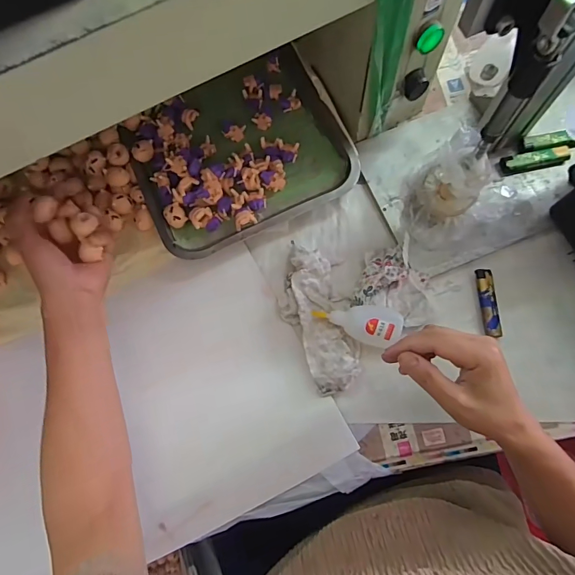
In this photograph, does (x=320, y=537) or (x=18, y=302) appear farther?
(x=18, y=302)

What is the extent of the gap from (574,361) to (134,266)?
52.4cm

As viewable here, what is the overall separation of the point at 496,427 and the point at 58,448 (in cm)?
38.3

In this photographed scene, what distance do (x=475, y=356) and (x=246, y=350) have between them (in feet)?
0.847

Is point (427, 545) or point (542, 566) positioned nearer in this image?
point (542, 566)

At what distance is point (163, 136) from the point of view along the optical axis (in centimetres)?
51.3

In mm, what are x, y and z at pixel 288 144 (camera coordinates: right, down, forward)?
(1, -186, 512)

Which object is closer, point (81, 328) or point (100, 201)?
point (81, 328)

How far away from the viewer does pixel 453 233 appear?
46.1cm

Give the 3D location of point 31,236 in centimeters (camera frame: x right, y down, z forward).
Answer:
(-25.2, -5.0, 38.8)

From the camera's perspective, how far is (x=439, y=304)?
467mm

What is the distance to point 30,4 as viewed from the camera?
0.809 feet

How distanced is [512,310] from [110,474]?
0.467 m

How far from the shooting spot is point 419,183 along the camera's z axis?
463mm

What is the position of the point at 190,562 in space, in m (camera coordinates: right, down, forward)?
(-0.182, 0.518, 0.741)

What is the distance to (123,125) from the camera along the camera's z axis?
1.686 ft

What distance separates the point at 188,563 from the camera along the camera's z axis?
73.9 cm

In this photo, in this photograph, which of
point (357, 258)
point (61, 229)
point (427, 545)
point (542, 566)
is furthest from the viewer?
point (357, 258)

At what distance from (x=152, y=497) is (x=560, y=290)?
521mm

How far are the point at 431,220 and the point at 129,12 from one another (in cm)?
36.5

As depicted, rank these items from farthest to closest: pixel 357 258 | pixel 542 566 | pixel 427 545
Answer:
pixel 357 258 > pixel 427 545 > pixel 542 566

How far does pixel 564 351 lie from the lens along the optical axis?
449 millimetres

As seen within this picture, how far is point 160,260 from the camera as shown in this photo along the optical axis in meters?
0.491
